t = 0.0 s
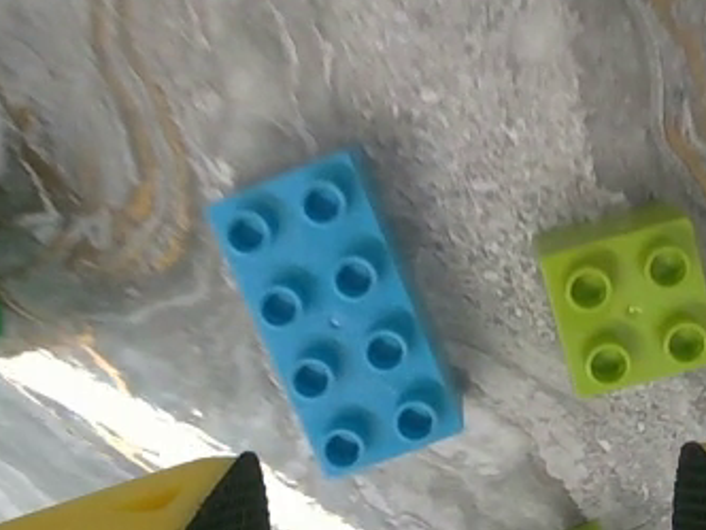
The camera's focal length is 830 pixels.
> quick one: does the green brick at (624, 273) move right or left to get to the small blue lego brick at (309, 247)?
left
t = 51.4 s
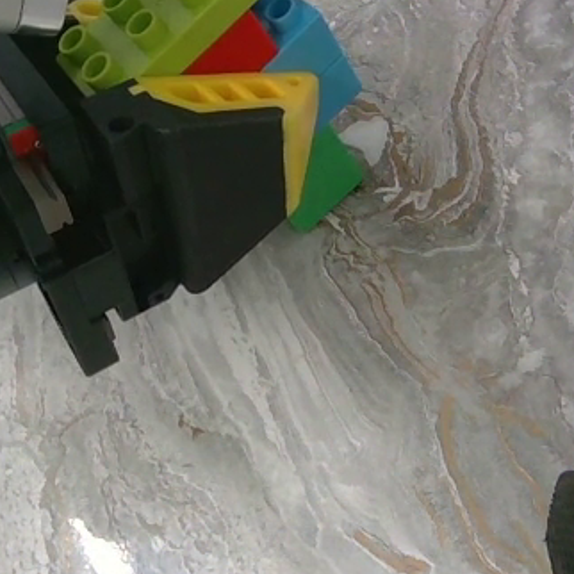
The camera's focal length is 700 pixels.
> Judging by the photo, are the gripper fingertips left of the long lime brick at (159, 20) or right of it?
right
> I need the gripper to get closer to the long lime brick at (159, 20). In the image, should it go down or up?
up
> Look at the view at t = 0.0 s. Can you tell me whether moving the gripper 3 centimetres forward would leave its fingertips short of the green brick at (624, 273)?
Yes
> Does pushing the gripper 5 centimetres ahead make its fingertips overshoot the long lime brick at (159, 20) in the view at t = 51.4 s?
No
